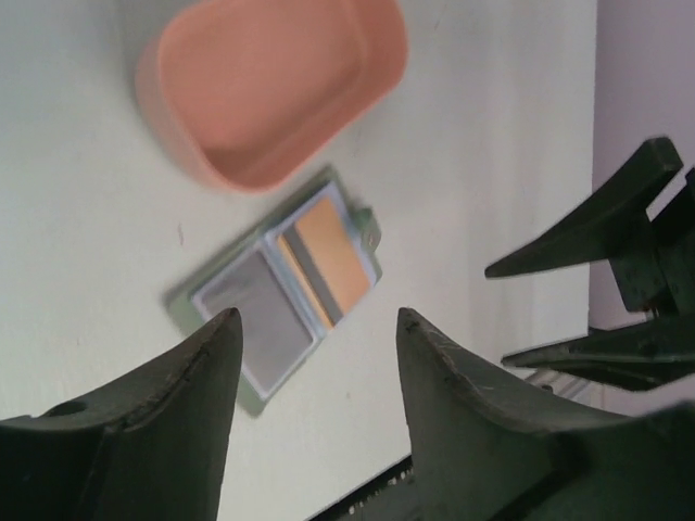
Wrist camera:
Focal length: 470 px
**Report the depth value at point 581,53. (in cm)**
63.2

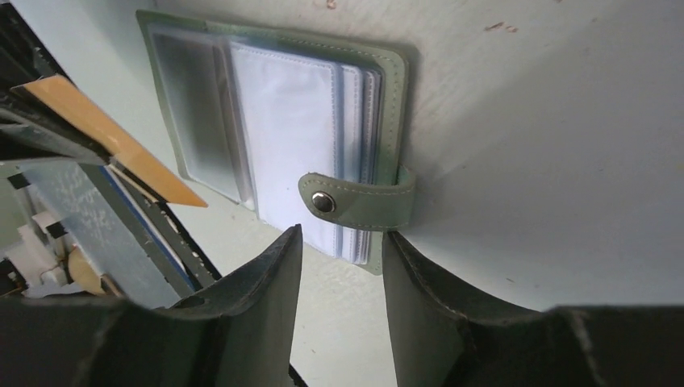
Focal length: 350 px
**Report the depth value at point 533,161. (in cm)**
10.6

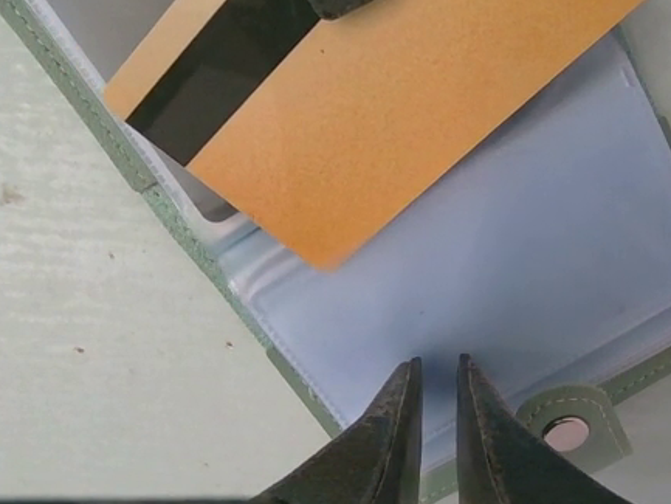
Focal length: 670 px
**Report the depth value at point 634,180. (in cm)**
13.3

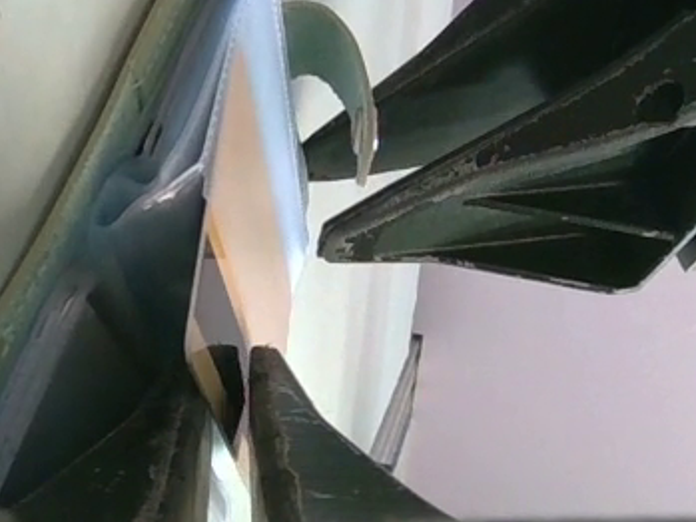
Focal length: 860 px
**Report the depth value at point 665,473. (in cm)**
77.1

